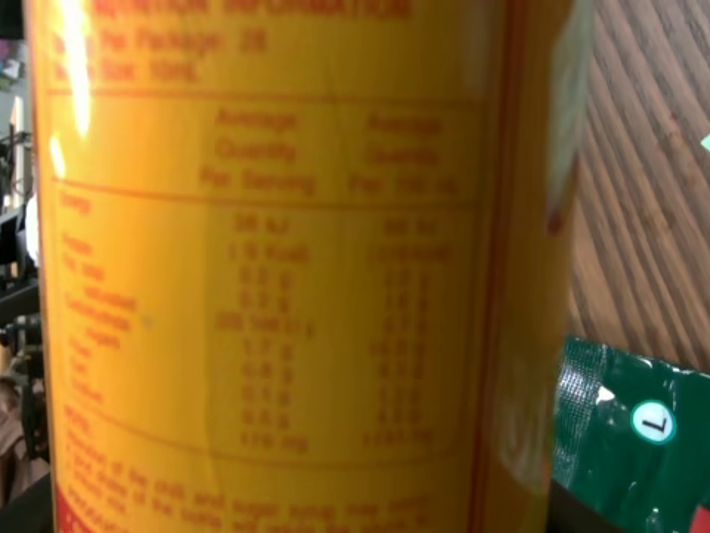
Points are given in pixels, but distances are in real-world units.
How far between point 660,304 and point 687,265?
0.02m

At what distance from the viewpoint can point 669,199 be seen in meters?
0.20

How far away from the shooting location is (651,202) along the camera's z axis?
206 millimetres

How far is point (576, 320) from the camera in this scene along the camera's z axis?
0.22 metres

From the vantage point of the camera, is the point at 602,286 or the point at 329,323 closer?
the point at 329,323

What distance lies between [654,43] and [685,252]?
0.09 meters

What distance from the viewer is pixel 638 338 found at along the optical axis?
0.21m

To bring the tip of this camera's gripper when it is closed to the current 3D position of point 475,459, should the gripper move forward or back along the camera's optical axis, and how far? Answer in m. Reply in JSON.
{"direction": "back", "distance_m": 0.035}

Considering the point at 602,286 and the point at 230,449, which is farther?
the point at 602,286

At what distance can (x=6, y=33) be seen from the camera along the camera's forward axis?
67.82 inches

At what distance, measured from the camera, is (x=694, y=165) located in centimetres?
19.6

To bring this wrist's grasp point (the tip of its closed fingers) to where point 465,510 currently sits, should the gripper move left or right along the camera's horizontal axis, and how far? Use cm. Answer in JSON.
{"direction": "right", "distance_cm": 2.4}

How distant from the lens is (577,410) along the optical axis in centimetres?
21.2

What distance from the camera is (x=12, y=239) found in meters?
0.42

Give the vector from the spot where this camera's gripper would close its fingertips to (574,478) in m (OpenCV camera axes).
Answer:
(0.101, 0.054, 0.116)

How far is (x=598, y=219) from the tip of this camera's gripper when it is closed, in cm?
17.9

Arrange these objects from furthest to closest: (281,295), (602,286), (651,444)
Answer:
(602,286), (651,444), (281,295)

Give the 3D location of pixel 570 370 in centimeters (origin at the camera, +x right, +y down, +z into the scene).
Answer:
(9.2, 4.5, 21.6)

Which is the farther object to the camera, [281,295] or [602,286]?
[602,286]

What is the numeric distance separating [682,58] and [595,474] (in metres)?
0.17

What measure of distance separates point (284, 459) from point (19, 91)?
295.1cm

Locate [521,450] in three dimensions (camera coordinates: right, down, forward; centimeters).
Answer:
(2.1, 2.4, 6.4)

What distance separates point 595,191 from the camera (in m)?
0.22

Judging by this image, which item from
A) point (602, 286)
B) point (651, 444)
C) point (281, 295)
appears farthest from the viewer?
point (602, 286)

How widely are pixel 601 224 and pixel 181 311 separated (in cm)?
21.0

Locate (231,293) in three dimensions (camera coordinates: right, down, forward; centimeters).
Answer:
(-1.3, 0.3, 5.1)
